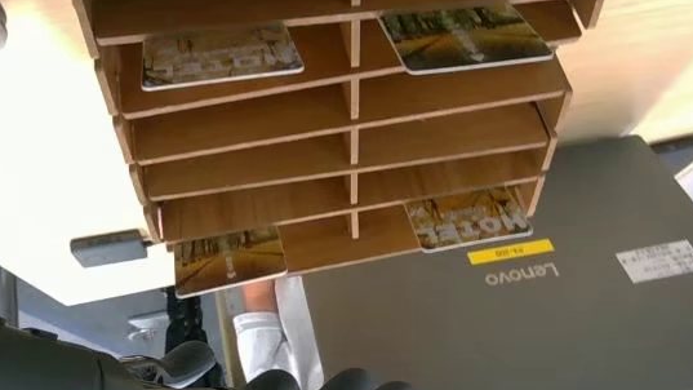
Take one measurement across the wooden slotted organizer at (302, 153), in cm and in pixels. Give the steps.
True size ≈ 20.3 cm
Opposite edges: (106, 99), (568, 99)
Apparent size = 568 − 106 = 462 px
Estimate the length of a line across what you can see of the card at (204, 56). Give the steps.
True size ≈ 5.1 cm
Opposite edges: (143, 64), (295, 46)
Apparent size = √((295 − 143)² + (64 − 46)²) = 153 px
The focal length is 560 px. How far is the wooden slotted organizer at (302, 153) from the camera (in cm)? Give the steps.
Distance from the camera = focal length × true size ÷ apparent size = 560 × 20.3 ÷ 462 = 24.6 cm
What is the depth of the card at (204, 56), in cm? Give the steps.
Distance from the camera = focal length × true size ÷ apparent size = 560 × 5.1 ÷ 153 = 18.7 cm
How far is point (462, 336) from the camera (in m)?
0.42
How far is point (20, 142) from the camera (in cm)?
37.2
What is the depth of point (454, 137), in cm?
26.3
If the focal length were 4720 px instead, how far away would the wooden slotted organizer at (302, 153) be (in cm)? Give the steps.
Distance from the camera = focal length × true size ÷ apparent size = 4720 × 20.3 ÷ 462 = 207.4 cm
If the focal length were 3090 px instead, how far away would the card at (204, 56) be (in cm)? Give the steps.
Distance from the camera = focal length × true size ÷ apparent size = 3090 × 5.1 ÷ 153 = 103.0 cm
